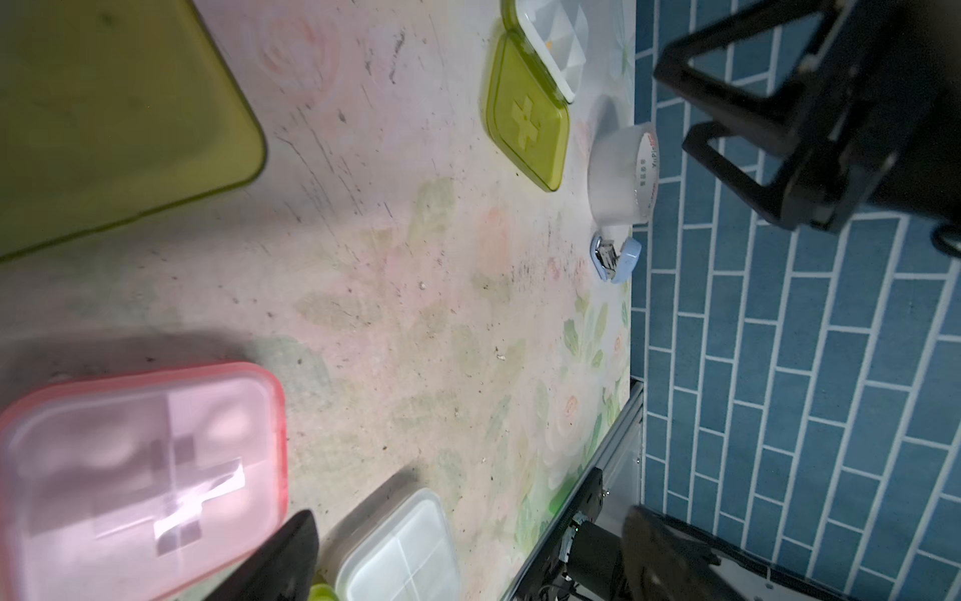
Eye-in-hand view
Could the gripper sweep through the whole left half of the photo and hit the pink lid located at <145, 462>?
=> Yes
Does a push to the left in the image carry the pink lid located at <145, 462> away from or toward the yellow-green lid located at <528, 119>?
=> Away from
